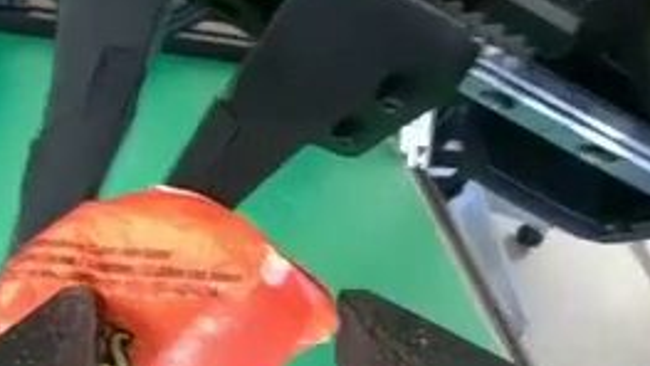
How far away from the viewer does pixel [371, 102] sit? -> 13.5cm
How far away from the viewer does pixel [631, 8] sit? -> 13.4cm
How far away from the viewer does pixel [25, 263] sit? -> 10.6cm
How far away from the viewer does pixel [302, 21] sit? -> 12.1cm
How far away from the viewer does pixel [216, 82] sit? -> 66.9cm
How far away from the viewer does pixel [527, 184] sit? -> 17.8cm
